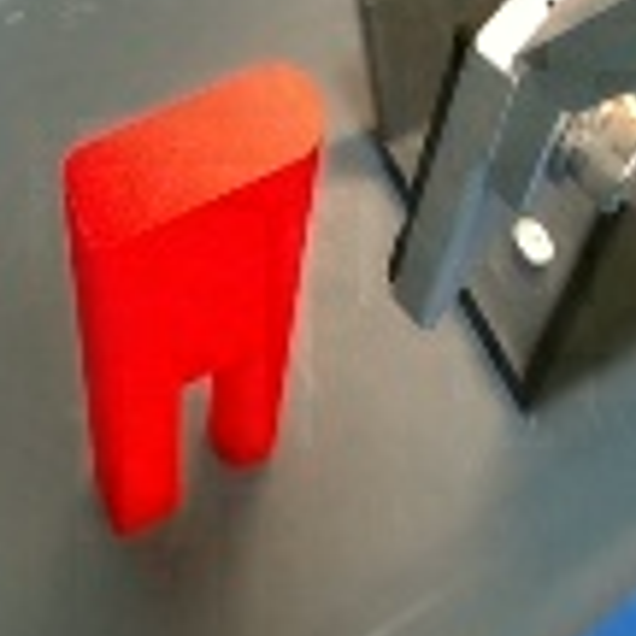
Input: Pick the farther one: pixel [85, 161] or pixel [532, 580].
[A] pixel [85, 161]
[B] pixel [532, 580]
Output: B
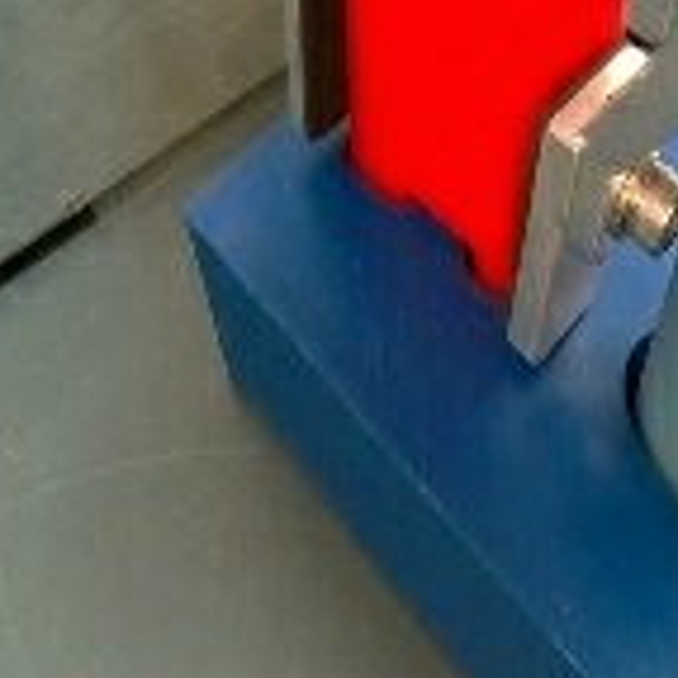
Input: Pick the farther one: pixel [580, 158] or pixel [291, 414].
[A] pixel [291, 414]
[B] pixel [580, 158]
Output: A
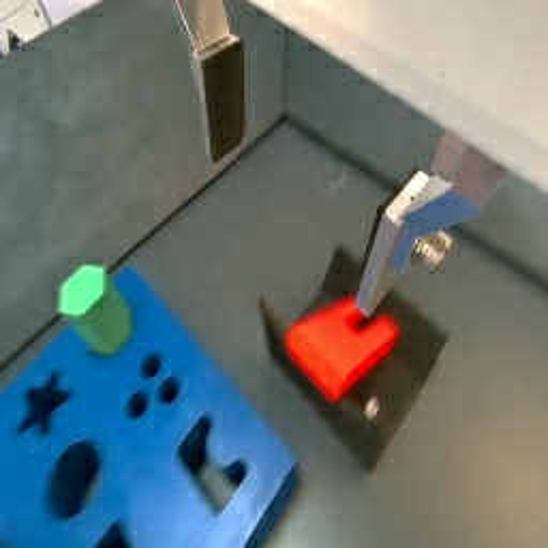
Input: Pick the farther one: pixel [163, 484] or pixel [73, 187].
[A] pixel [73, 187]
[B] pixel [163, 484]
Output: A
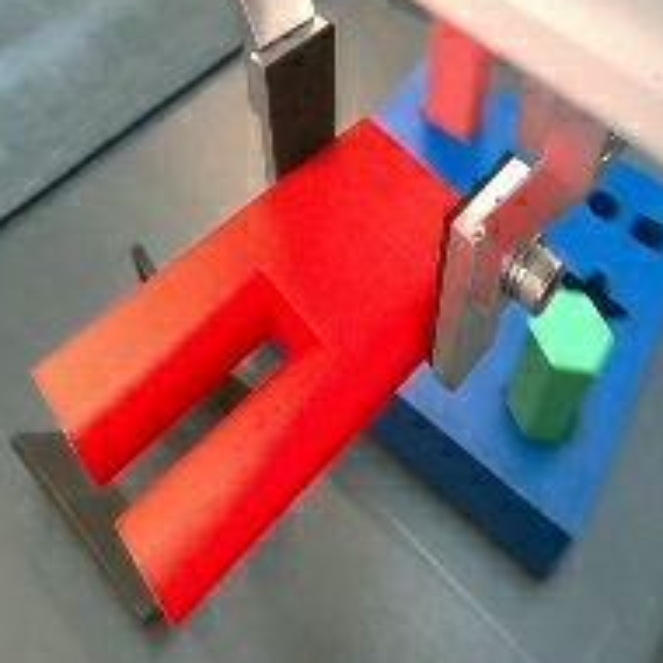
Input: Pick the farther one: pixel [99, 347] or pixel [574, 556].
[A] pixel [99, 347]
[B] pixel [574, 556]
Output: B
